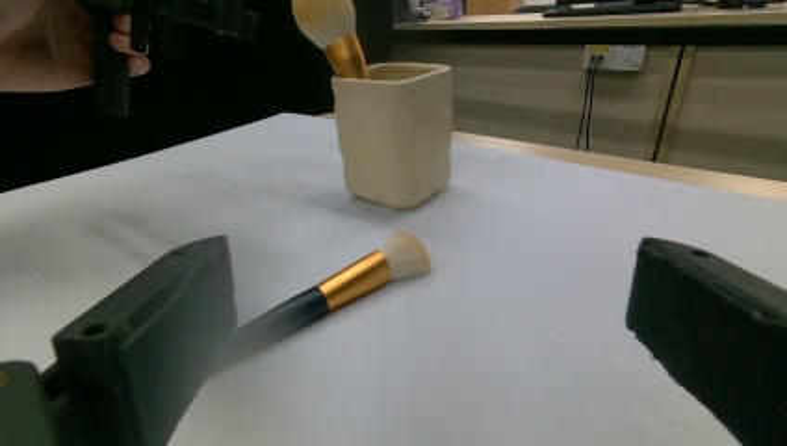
Check whether the cup at pixel x=394, y=112 measures more than 49 millimetres from side to side.
Answer: yes
Measured side to side, is the gold ferrule at pixel x=364, y=275 larger than 40 millimetres?
Answer: no
Length of the gold ferrule at pixel x=364, y=275?
Answer: about 44 millimetres
Distance of the makeup brush at pixel x=335, y=32 from the lens?
Answer: about 306 millimetres
Given the gold ferrule at pixel x=364, y=275 and the cup at pixel x=394, y=112, return the one farther from the camera.
Answer: the cup
